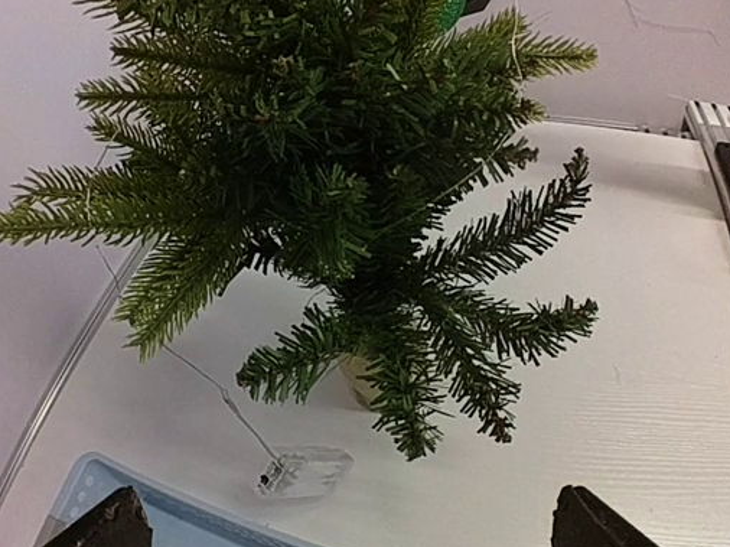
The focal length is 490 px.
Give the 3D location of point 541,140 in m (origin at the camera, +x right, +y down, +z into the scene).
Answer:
(0.234, -0.174, 0.605)

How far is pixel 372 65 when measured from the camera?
15.8 cm

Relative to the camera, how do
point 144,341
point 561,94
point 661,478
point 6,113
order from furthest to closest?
point 561,94, point 6,113, point 661,478, point 144,341

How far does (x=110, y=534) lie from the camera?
75mm

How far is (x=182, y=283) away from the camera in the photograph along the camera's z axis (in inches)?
7.54

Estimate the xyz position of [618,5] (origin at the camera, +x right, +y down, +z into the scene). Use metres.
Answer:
(0.331, -0.346, 0.515)

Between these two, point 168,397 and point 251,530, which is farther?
point 168,397

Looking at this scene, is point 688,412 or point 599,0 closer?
point 688,412

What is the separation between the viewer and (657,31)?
521 mm

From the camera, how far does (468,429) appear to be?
0.39 meters

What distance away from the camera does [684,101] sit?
0.58m

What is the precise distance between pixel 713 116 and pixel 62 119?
0.87 m

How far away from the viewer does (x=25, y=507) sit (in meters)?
0.39

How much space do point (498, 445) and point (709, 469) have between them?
0.18 meters

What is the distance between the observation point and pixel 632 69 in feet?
1.89

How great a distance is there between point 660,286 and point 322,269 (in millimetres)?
396

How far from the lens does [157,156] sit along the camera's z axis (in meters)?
0.17

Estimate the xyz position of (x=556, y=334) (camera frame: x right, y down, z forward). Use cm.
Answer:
(9.1, 2.9, 22.1)

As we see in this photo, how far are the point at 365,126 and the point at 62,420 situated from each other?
48.2 cm

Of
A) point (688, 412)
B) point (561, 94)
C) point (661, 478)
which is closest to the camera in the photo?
point (661, 478)

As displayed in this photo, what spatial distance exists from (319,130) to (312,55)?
0.03m

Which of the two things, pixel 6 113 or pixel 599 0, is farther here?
pixel 599 0

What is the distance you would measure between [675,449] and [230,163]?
391mm
